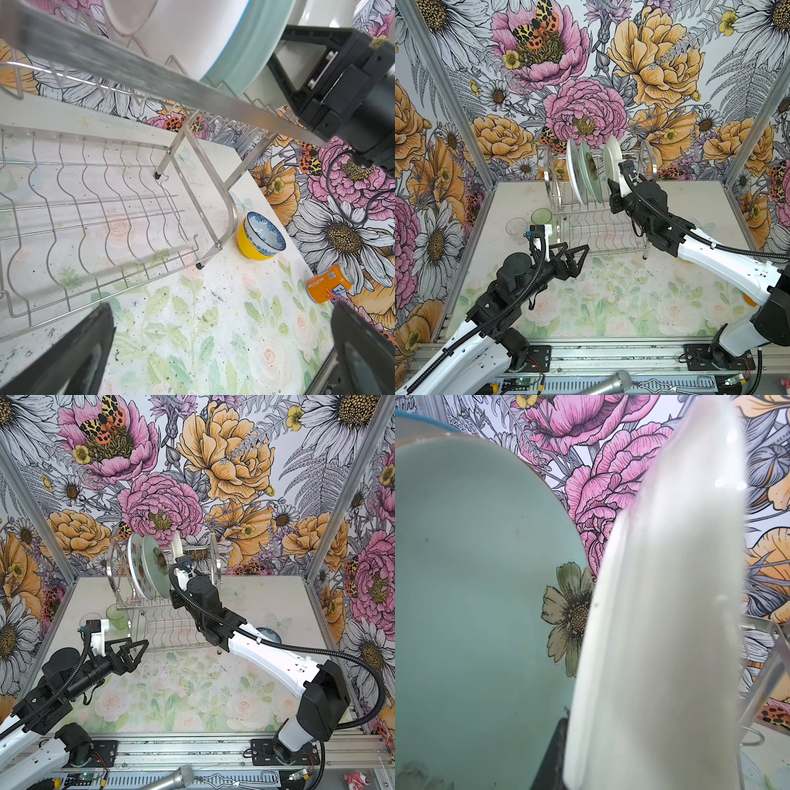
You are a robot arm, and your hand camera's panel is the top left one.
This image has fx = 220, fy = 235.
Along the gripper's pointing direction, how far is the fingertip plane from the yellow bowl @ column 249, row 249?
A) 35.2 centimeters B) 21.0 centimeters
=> A) 35.2 centimeters
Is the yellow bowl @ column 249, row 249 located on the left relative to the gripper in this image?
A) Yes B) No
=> B) No
